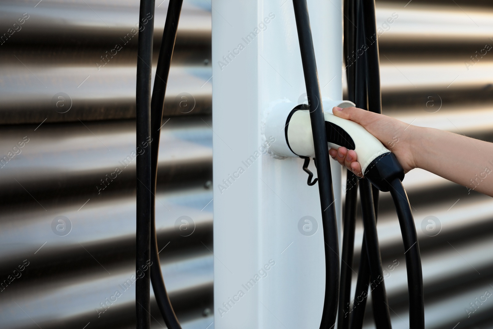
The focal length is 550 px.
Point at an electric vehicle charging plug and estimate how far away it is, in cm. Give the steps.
Position in the image: (336, 138)
Edge pixels: (267, 116), (403, 170)
Size in pixels = sqrt((403 - 267)**2 + (170 - 116)**2) = 146 px
Physical size ~ 22.0 cm
Depth = focal length * physical size / size in pixels = 550 * 22.0 / 146 = 82.9 cm
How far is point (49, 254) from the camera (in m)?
1.14
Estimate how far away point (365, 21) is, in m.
0.91
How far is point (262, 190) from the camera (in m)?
0.87
